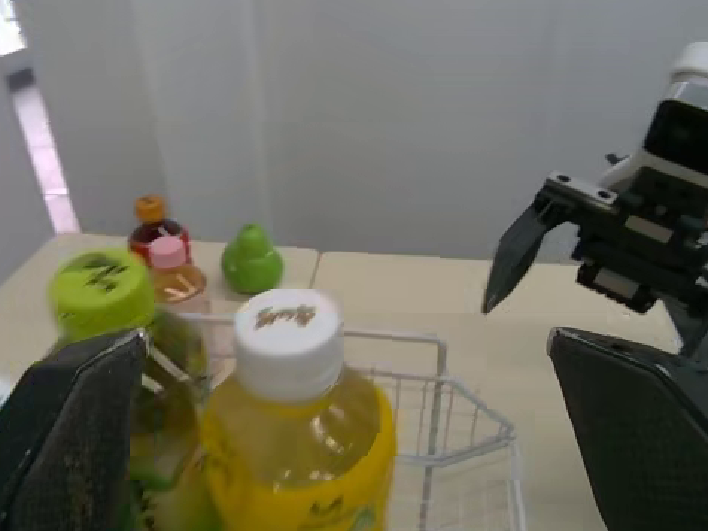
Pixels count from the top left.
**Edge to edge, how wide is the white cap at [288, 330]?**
about 3.0 centimeters

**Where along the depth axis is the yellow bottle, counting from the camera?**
about 16.8 centimeters

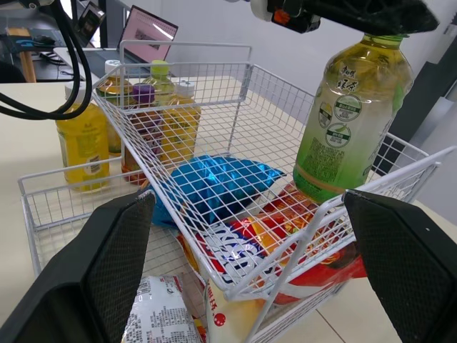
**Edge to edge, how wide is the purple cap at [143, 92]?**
about 2.5 centimeters

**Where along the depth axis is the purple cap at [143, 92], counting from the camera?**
about 32.7 centimeters

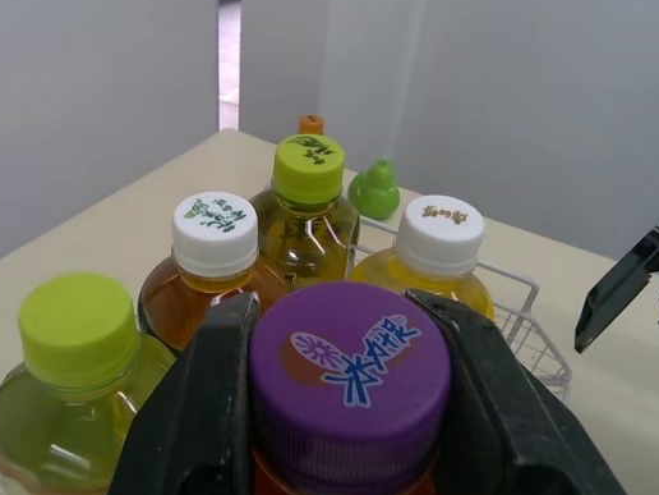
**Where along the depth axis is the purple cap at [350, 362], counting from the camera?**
about 7.3 centimeters

